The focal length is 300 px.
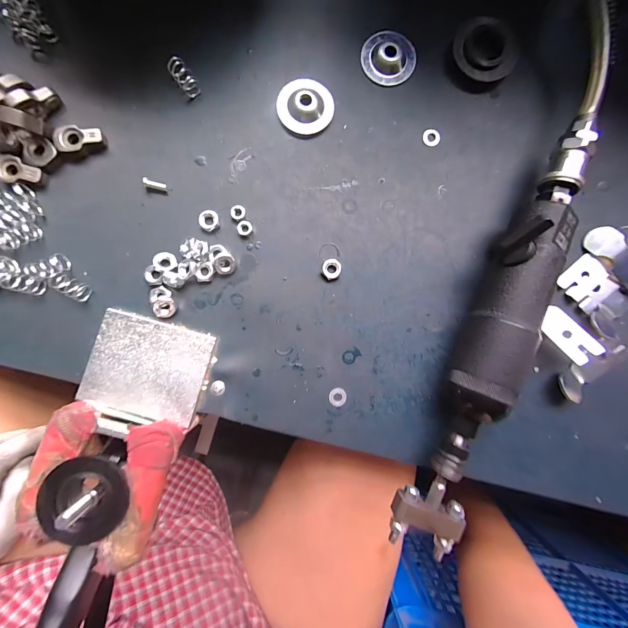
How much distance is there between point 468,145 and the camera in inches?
8.49

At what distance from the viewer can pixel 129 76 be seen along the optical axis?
8.05 inches

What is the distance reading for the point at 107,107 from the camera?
20.3cm

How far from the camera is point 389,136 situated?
0.698 feet

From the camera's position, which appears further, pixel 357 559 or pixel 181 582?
pixel 181 582

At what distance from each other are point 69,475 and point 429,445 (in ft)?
0.724

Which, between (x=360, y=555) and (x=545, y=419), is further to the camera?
(x=360, y=555)

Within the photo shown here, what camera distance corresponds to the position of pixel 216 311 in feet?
0.671

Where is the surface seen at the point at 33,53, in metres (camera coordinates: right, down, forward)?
(-0.193, -0.178, 0.203)

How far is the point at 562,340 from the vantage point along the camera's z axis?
0.201 m

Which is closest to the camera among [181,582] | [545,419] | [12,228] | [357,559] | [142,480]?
[142,480]

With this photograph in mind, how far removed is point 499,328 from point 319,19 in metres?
0.246

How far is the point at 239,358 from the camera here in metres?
0.204

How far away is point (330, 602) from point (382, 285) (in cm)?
27.2

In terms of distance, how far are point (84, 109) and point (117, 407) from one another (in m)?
0.202

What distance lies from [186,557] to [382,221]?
0.359 m

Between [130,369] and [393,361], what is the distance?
177 millimetres

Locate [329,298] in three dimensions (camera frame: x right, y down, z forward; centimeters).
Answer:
(1.1, -1.1, 20.8)

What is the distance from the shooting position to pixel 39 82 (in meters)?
0.196

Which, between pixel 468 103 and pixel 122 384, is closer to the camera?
pixel 122 384

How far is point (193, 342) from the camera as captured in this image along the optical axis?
19.8 cm

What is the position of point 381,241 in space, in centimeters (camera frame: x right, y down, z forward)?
(4.8, -5.2, 21.1)

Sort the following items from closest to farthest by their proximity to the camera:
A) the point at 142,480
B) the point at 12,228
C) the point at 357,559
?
the point at 142,480 → the point at 12,228 → the point at 357,559
